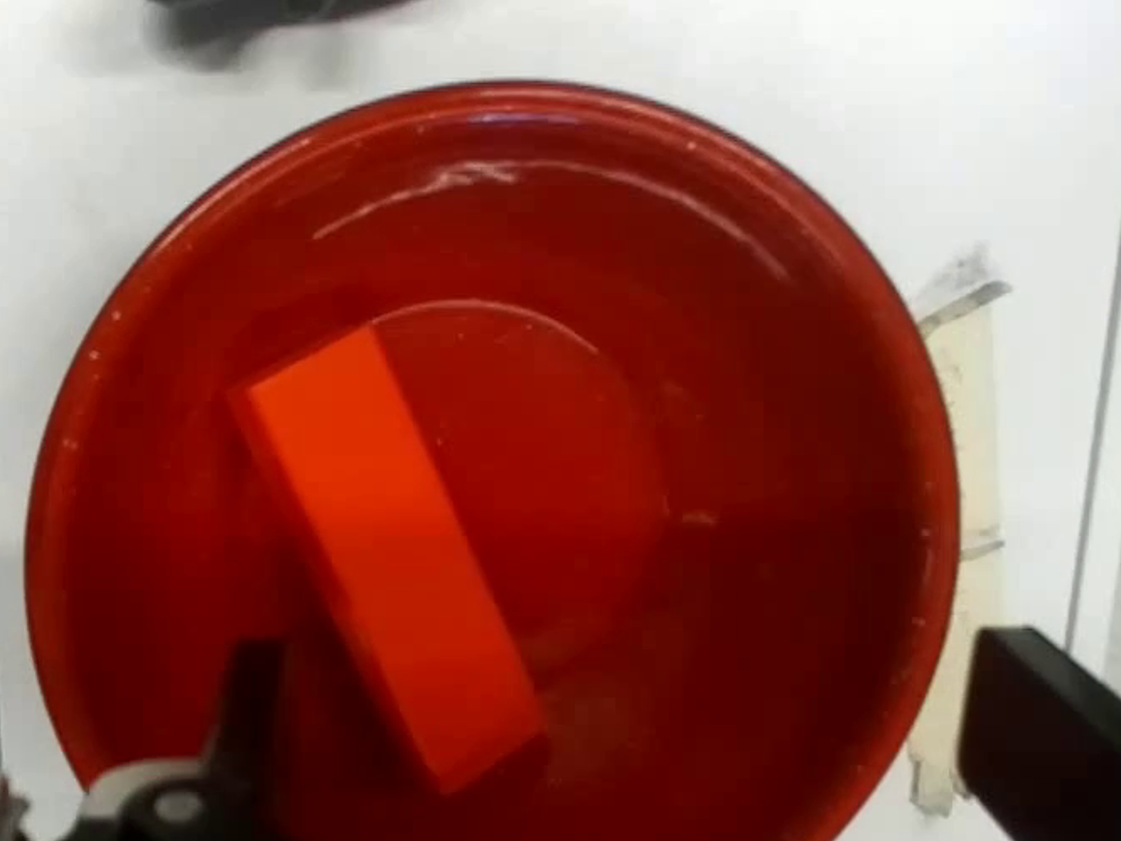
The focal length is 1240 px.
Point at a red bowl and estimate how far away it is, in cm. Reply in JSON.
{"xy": [634, 307], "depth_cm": 22.9}
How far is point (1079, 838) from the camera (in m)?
0.135
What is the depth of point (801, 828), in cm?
21.3
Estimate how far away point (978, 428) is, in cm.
26.2
